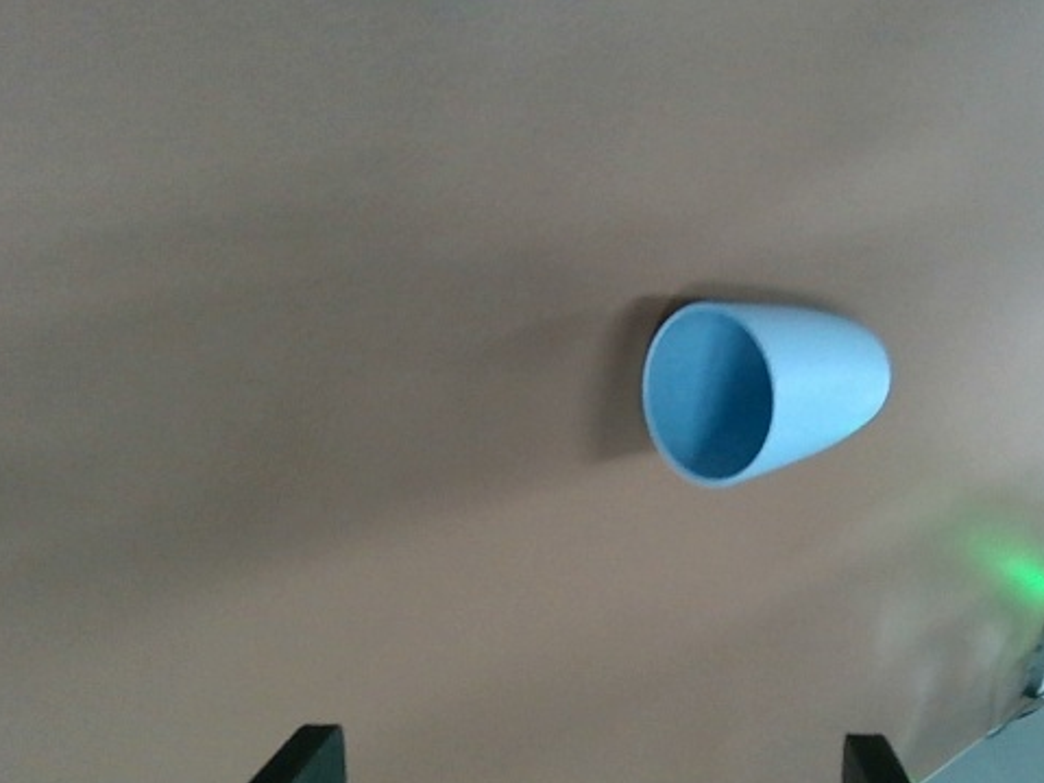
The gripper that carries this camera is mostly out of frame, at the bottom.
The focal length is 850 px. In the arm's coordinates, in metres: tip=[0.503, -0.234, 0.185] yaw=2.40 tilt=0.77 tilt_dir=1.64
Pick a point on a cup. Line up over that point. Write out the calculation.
Cup: pixel (750, 387)
Going straight down, the gripper lands at: (308, 401)
Offset right in the image ~ 0.188 m
Offset up in the image ~ -0.046 m
Image right, in the arm's axes = (cos(yaw), sin(yaw)) = (cos(2.40), sin(2.40)) = (-0.737, 0.675)
Image up, in the arm's axes = (-sin(yaw), cos(yaw)) = (-0.675, -0.737)
Move = offset right * image right + offset up * image up = 0.188 * (-0.737, 0.675) + (-0.046) * (-0.675, -0.737) = (-0.108, 0.161) m
New position = tip + move = (0.503, -0.234) + (-0.108, 0.161) = (0.395, -0.073) m
Length of the move = sqrt((-0.108)**2 + 0.161**2) = 0.194 m
Lined up before the move (within 0.02 m)? 0.194 >= 0.02, so no
